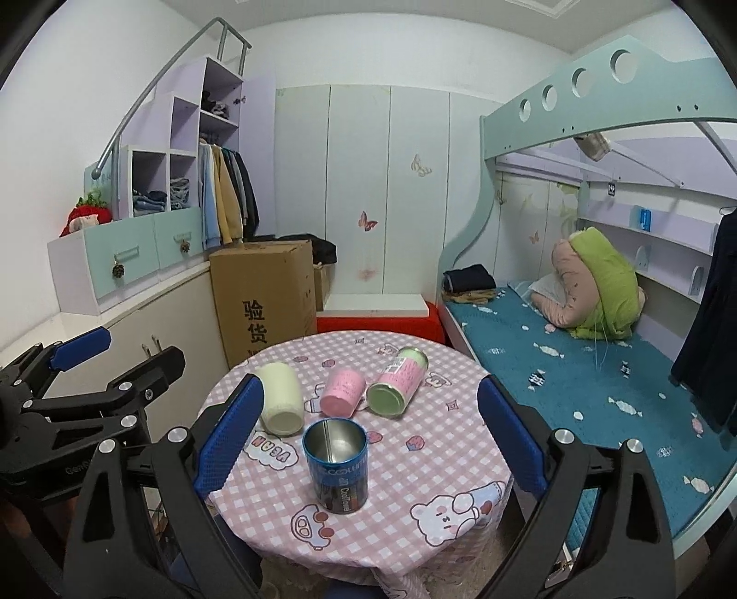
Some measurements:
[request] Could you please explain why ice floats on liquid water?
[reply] Ice floats because it is less dense than liquid water.
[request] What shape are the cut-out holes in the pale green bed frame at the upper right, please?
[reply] Round
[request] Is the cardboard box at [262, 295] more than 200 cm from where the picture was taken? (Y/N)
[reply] N
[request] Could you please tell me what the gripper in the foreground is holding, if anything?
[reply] Nothing
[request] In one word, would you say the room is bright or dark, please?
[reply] Bright
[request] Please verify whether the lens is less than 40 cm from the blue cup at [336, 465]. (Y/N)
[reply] Y
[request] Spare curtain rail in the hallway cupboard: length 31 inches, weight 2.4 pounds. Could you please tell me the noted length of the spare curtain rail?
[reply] 31 inches
